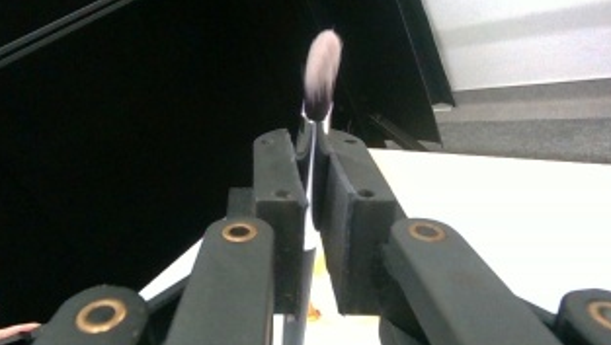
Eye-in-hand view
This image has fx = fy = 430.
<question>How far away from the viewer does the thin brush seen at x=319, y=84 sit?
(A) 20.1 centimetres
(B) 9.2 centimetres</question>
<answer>B</answer>
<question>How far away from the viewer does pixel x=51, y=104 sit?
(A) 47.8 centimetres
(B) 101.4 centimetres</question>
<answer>B</answer>
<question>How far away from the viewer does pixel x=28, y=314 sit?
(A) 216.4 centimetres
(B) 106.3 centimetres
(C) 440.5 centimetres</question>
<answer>B</answer>
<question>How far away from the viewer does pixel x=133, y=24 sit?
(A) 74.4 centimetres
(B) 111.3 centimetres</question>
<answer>B</answer>
